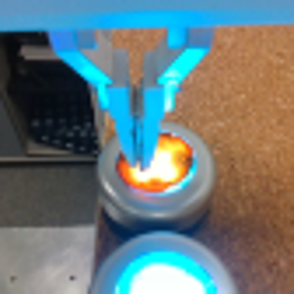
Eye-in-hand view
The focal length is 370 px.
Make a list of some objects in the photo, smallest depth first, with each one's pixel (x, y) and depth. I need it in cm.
- round silver metal container: [127, 260], 16.5 cm
- round silver metal container: [180, 208], 18.8 cm

